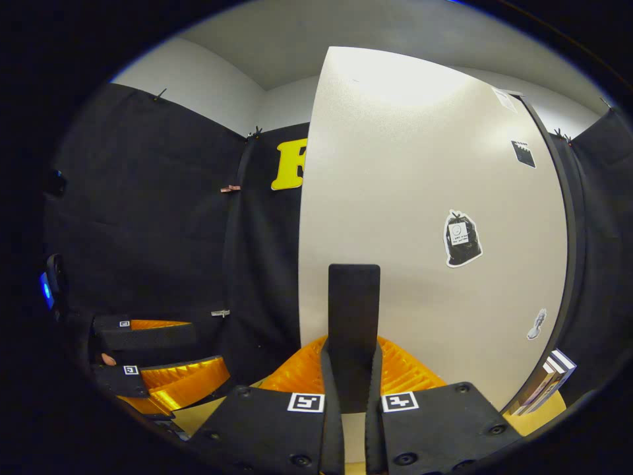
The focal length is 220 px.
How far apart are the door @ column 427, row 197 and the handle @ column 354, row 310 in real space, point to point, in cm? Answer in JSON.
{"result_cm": 11.8}
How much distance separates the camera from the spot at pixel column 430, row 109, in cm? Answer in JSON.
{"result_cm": 16.8}
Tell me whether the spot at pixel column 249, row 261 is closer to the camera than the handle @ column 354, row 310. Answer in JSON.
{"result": false}
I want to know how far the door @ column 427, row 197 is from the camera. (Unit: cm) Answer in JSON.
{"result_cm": 15.5}
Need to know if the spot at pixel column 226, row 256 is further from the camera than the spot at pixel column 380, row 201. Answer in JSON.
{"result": true}
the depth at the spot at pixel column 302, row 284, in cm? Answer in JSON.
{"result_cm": 16.7}
